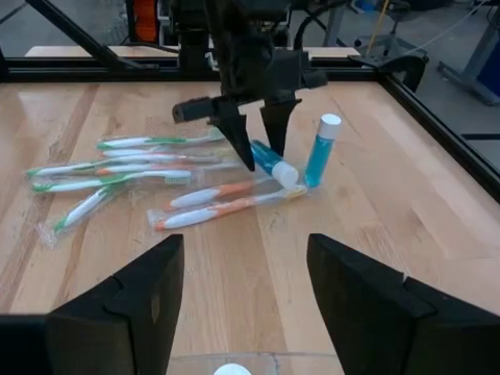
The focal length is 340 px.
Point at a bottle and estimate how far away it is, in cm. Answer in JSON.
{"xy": [330, 120], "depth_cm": 36.3}
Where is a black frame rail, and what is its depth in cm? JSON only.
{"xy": [99, 68], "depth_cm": 61.7}
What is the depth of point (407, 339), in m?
0.059
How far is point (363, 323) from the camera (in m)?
0.073
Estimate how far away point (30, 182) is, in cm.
40.9
